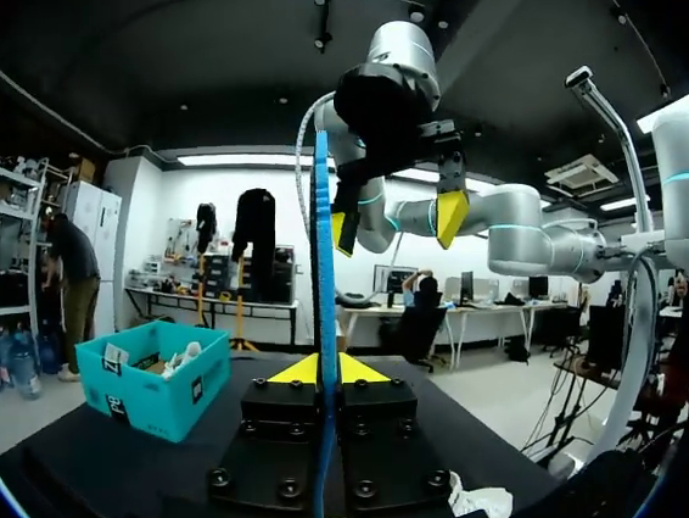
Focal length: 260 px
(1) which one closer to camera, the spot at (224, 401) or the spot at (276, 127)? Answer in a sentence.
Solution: Weighing the spot at (224, 401) against the spot at (276, 127) for camera distance, the nearer is the spot at (224, 401).
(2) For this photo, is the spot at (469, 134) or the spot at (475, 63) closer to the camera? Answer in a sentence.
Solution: Comparing how far the spot at (469, 134) and the spot at (475, 63) are from the camera, the nearer is the spot at (475, 63).
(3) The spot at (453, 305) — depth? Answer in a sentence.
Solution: Looking through the camera, the spot at (453, 305) is about 9.7 ft away.
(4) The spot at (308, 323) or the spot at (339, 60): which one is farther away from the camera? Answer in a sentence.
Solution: Of the spot at (308, 323) and the spot at (339, 60), the camera is farther from the spot at (308, 323).
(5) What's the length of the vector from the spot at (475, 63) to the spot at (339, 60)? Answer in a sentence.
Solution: As the crow flies, the spot at (475, 63) to the spot at (339, 60) is 4.8 ft.
